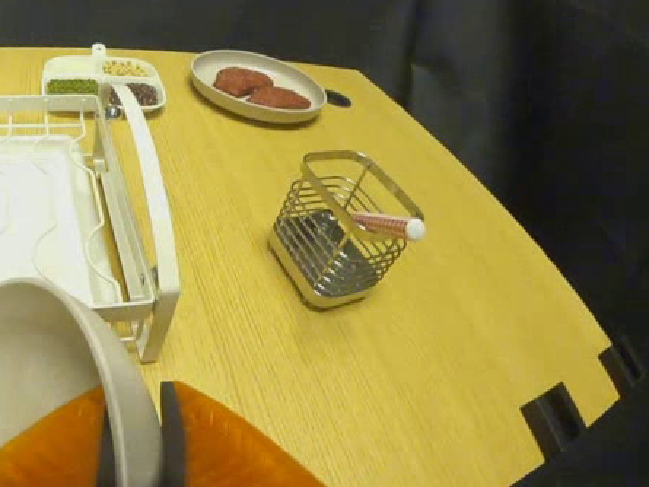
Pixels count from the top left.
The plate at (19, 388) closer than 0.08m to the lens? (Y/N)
N.
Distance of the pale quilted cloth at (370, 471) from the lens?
Can't see any pale quilted cloth.
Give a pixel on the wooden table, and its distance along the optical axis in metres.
(369, 388), 0.361m
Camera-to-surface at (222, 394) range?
Approx. 0.314m.
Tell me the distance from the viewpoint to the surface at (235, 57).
Approx. 0.696m.
